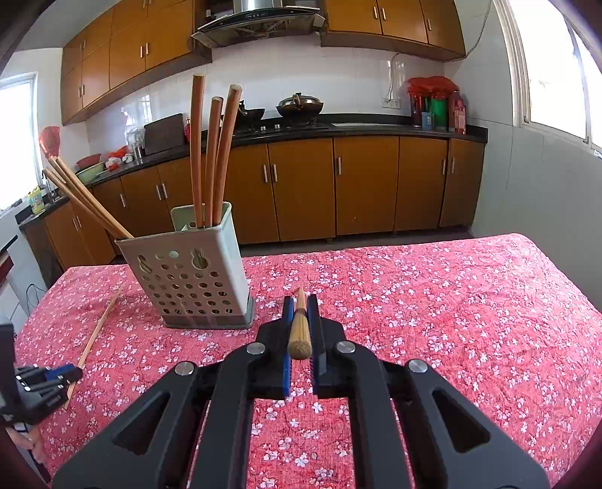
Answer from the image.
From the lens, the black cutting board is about 157.5 centimetres away.
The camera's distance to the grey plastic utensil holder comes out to 22.3 centimetres.
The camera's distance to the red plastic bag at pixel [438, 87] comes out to 124.7 centimetres.
